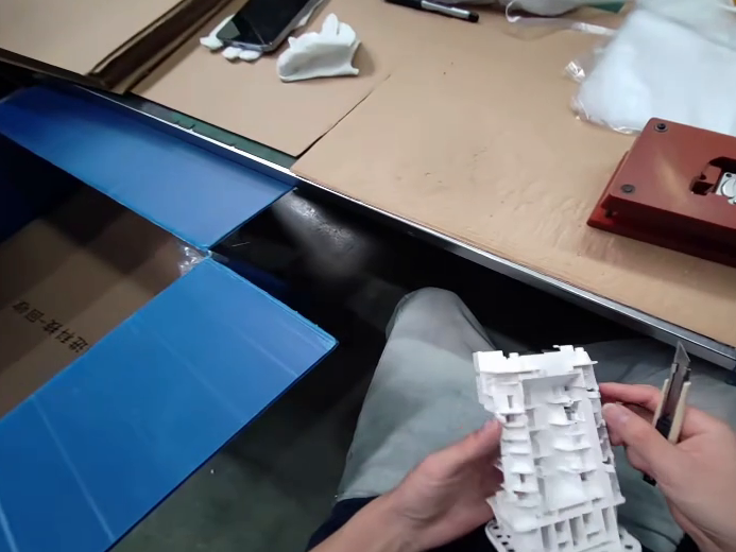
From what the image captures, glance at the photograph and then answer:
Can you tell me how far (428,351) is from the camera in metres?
0.46

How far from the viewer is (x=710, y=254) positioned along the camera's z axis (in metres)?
0.25

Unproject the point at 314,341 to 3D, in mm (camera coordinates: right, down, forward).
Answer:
(-45, 78, 324)

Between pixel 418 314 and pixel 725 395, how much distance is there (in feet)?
1.38

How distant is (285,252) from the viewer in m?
1.22

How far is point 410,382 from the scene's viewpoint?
42.3 cm

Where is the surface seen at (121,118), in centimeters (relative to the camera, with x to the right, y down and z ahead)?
(-29.3, -26.0, 57.3)

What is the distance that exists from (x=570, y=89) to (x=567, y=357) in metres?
0.40

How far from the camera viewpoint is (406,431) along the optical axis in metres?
0.36

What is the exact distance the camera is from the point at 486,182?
1.147 ft

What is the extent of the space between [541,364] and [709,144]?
11.44 inches

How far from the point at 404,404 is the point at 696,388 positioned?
34.5 centimetres

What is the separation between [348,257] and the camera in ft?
3.71

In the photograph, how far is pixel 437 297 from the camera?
1.854 ft

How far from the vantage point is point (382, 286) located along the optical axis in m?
1.05

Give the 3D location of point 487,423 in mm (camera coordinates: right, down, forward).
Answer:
(73, 125, 196)

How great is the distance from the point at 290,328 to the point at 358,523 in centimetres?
20.6
